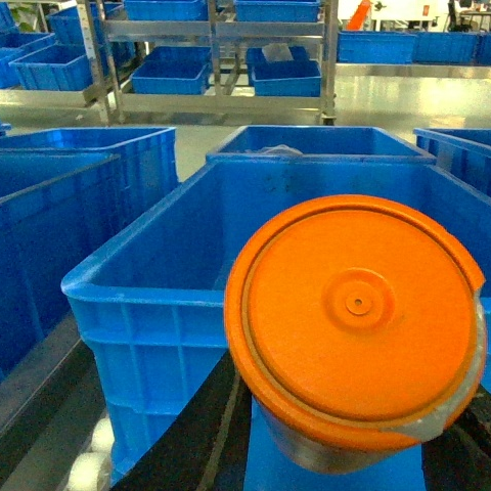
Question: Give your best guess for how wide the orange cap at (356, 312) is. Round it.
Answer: 0.04 metres

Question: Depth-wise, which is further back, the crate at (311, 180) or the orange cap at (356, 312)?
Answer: The crate

